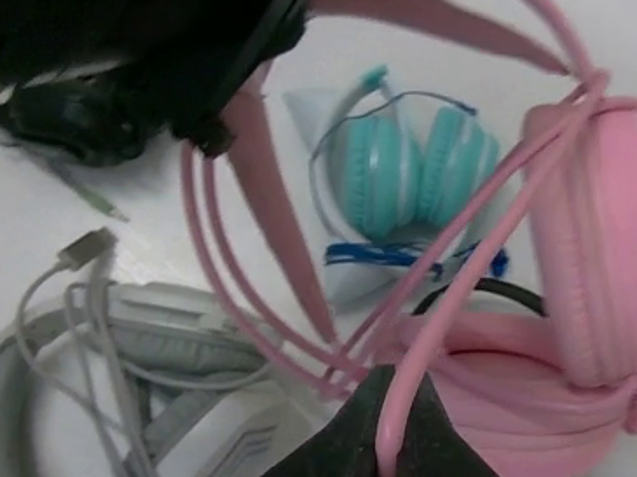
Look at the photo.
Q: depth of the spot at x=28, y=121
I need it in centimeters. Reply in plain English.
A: The camera sees the spot at x=28, y=121 at a depth of 52.2cm.
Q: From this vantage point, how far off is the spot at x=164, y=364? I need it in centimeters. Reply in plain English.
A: The camera is separated from the spot at x=164, y=364 by 41.8cm.
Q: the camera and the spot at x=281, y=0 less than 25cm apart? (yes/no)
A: Yes.
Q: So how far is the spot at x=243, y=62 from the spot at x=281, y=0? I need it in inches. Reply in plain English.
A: The direct distance between the spot at x=243, y=62 and the spot at x=281, y=0 works out to 0.8in.
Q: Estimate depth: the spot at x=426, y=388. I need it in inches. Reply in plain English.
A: The range from the camera to the spot at x=426, y=388 is 4.9in.
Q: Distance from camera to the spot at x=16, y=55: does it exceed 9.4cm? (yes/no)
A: Yes.
